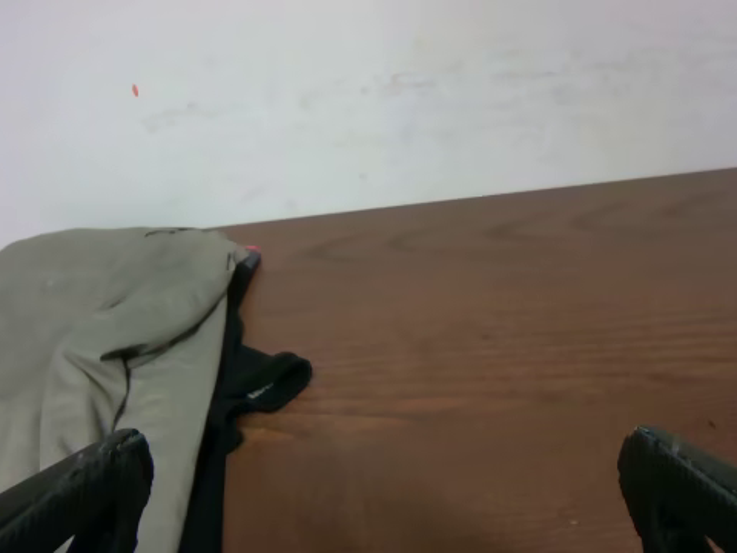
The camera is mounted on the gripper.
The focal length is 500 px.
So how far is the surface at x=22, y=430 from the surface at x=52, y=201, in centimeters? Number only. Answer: 40.0
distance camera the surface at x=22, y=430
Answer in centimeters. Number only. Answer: 27.4
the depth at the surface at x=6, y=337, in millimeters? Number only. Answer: 358
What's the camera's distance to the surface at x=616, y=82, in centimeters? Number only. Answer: 56.5
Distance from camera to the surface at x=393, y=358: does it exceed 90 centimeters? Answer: no
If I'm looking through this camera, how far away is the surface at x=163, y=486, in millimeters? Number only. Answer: 262
